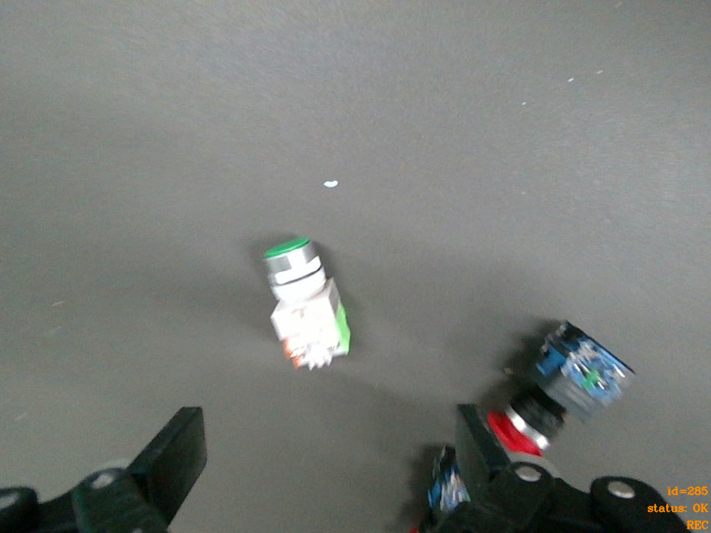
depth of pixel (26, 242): 240mm
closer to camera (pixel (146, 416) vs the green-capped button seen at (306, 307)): the green-capped button seen at (306, 307)
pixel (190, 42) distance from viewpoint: 210mm
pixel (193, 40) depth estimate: 210mm
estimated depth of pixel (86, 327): 254mm
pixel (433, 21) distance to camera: 207mm
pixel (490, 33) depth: 208mm
